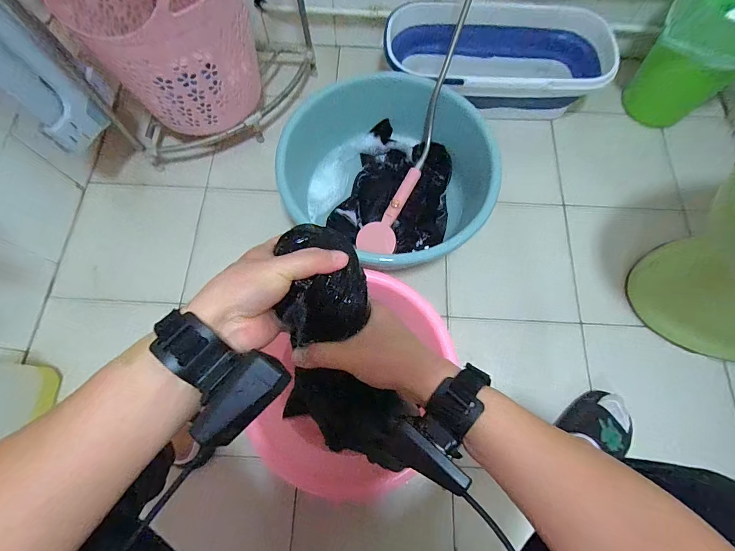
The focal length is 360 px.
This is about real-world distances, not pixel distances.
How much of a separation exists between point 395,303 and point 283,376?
40.9 cm

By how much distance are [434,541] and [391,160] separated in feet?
2.73

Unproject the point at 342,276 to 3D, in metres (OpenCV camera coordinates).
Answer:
(-0.022, 0.001, 0.319)

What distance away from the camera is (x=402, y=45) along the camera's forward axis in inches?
36.74

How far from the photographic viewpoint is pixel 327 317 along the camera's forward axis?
0.32m

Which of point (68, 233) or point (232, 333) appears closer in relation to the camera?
point (232, 333)

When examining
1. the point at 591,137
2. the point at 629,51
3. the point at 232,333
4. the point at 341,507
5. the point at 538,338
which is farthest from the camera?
the point at 591,137

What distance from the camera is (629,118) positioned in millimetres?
1008

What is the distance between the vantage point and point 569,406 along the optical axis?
718mm

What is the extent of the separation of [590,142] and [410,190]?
68.8 centimetres

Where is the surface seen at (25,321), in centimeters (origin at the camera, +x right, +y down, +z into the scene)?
(-71.7, 9.6, 75.5)

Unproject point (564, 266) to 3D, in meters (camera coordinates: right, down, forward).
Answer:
(0.466, -0.021, 0.853)

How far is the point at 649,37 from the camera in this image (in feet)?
3.00

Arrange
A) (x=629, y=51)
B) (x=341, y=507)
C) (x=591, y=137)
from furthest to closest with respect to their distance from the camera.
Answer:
(x=591, y=137) > (x=629, y=51) > (x=341, y=507)

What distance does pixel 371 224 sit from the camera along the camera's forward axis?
0.81m

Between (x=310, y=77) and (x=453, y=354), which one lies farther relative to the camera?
(x=310, y=77)

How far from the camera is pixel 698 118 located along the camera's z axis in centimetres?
105.5

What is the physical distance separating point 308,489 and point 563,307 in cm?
66.8

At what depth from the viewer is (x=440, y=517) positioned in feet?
2.25

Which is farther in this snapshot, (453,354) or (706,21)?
(706,21)

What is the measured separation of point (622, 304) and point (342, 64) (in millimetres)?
988

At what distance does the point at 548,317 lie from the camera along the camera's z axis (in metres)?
0.81

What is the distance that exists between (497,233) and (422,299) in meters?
0.30
